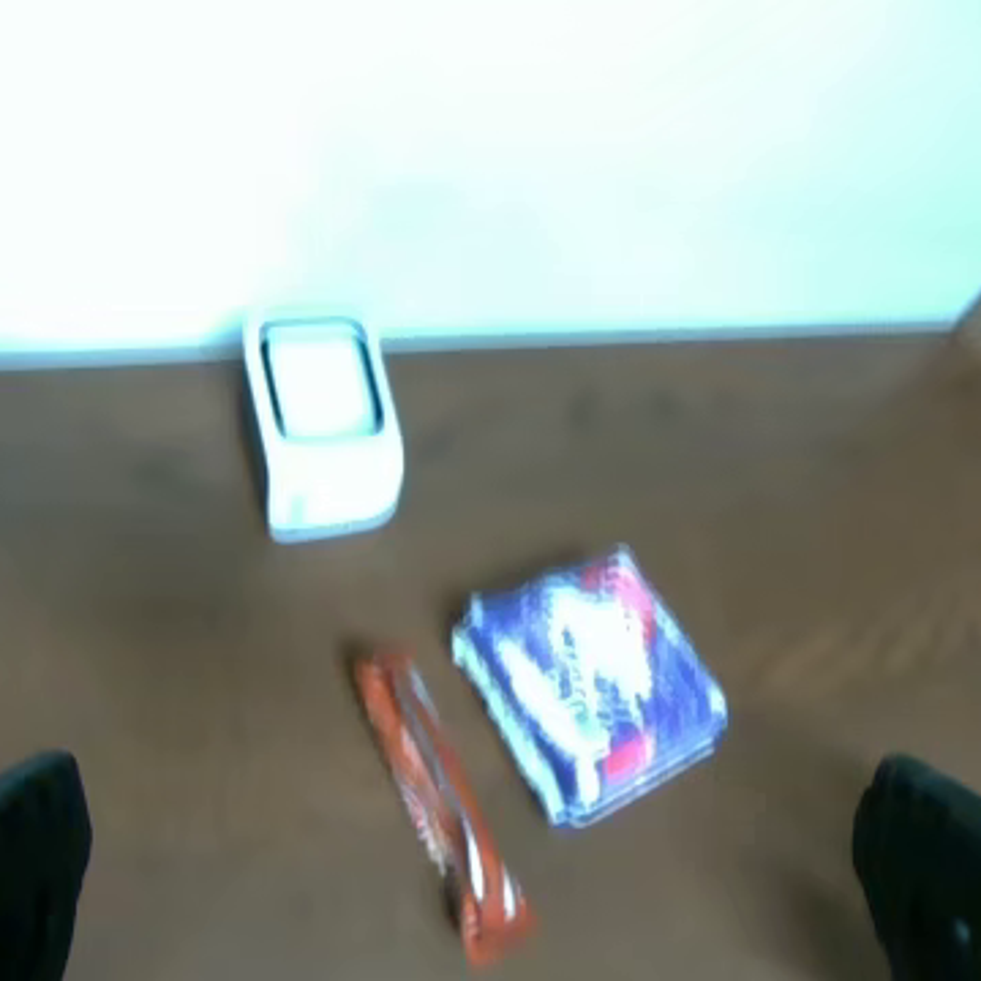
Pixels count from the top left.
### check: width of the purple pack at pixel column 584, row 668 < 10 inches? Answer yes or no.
Yes.

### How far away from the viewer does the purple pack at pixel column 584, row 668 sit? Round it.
51 centimetres.

